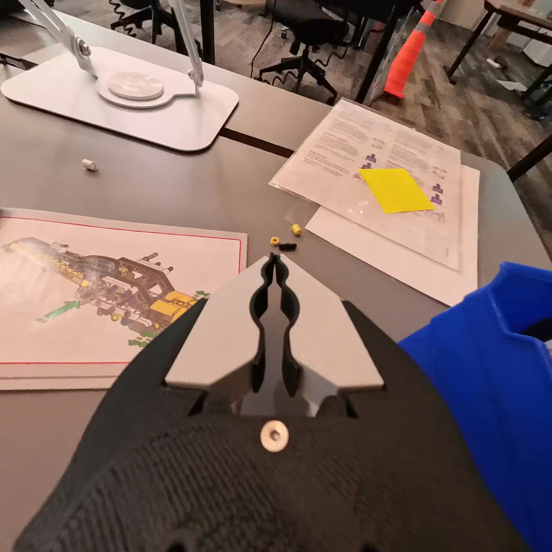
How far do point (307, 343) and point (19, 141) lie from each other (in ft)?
1.068

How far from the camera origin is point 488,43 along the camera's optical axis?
14.968ft

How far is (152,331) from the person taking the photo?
0.508 feet

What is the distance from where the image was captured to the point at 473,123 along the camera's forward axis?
7.699ft

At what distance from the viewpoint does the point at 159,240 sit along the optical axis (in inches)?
7.55

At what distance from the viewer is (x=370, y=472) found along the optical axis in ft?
0.147

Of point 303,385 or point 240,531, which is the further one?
point 303,385

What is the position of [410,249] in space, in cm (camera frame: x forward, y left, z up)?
(24.3, -14.2, 2.7)

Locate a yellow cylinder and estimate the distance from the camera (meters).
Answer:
[296,229], 0.219 meters

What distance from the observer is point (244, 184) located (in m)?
0.247

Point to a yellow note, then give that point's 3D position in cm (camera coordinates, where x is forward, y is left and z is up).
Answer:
(396,189), at (29.3, -15.2, 10.9)

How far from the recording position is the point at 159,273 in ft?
0.580

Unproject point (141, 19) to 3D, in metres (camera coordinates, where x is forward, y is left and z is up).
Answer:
(1.824, 1.063, 2.016)

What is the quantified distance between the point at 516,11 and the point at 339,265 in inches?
159.37

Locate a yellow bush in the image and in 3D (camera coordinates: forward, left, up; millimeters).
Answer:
(275, 240), at (215, 1, 33)

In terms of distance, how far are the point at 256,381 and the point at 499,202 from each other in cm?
42.7

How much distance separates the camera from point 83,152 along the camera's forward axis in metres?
0.227

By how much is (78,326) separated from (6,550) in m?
0.100

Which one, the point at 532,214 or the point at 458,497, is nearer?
the point at 458,497
